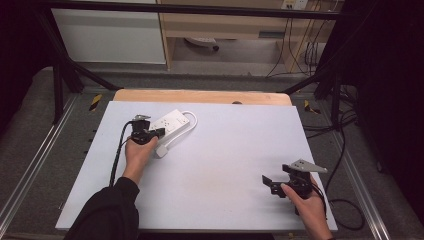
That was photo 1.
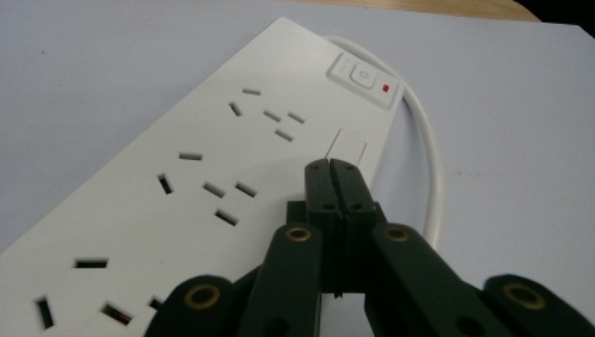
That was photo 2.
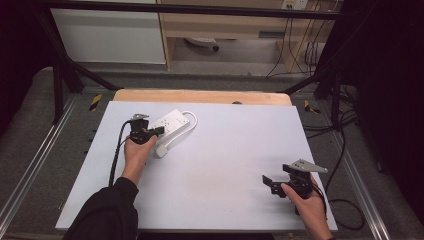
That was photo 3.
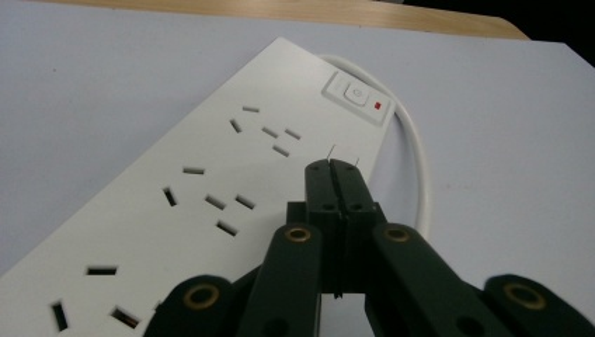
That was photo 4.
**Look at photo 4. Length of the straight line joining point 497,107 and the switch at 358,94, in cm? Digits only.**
18.1

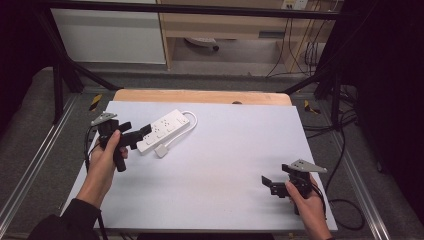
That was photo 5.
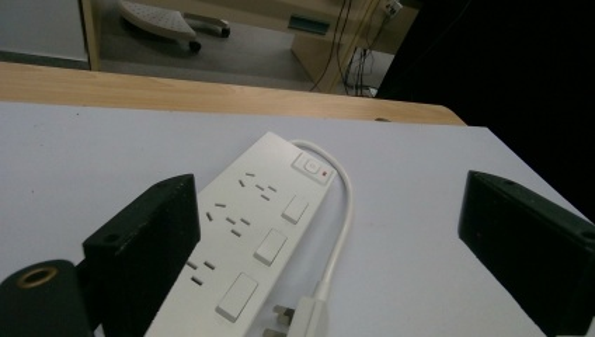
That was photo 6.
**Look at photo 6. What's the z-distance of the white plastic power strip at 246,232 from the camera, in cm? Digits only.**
22.4

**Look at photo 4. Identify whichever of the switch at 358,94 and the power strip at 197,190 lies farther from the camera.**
switch

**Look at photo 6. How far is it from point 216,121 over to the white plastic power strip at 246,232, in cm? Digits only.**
16.2

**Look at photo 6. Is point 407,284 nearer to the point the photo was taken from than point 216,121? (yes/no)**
yes

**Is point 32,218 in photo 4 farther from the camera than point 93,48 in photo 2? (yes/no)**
no

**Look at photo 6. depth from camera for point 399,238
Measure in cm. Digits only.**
31.2

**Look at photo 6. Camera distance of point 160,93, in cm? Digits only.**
37.2

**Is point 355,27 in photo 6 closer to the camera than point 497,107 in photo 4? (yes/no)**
no

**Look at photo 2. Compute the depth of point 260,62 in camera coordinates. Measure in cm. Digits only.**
15.0

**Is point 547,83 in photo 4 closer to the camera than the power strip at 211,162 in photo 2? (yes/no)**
no

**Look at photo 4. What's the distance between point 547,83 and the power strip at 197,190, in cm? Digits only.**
41.8

